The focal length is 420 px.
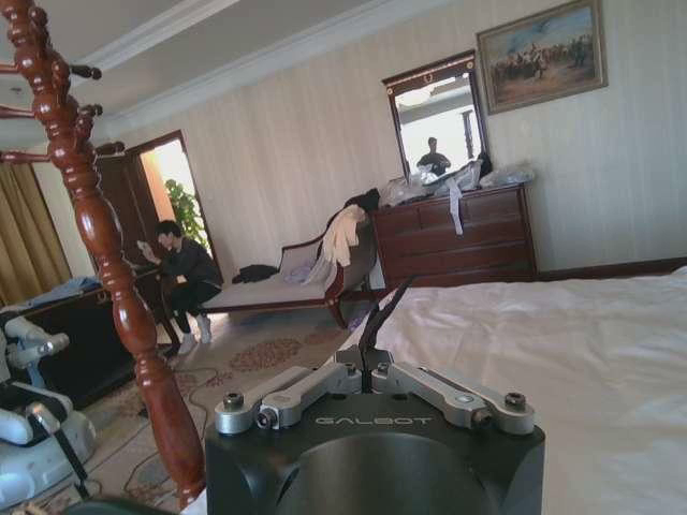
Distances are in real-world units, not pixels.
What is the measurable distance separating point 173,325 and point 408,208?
239.5 centimetres

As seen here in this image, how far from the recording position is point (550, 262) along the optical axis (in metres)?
3.406

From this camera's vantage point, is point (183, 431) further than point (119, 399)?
No

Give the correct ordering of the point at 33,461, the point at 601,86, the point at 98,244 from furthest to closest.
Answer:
1. the point at 601,86
2. the point at 33,461
3. the point at 98,244

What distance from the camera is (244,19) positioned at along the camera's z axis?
3223 mm

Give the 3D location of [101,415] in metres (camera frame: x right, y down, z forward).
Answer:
(-1.619, 1.067, 2.847)

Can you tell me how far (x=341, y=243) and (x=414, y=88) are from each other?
1.422 m

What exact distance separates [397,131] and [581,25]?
1.474 metres

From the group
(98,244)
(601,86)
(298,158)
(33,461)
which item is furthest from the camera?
(298,158)

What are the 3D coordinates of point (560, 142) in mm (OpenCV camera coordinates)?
(1686, -895, 3158)

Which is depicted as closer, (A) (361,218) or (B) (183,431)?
(B) (183,431)

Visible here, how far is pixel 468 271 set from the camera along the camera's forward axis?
320.7 centimetres

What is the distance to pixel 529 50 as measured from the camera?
3.076 meters

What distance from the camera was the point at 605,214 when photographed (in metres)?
3.157

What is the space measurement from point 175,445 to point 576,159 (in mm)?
3295

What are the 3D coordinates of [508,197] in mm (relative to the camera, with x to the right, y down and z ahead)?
(1199, -439, 2953)

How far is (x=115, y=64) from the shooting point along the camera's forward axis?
3.454 metres

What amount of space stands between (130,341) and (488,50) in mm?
3289

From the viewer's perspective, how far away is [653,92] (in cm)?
285.4

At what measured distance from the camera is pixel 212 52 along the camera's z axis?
371.1 cm

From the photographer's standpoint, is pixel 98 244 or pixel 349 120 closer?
pixel 98 244

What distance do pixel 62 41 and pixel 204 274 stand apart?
2.156 meters

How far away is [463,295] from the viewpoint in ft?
5.449
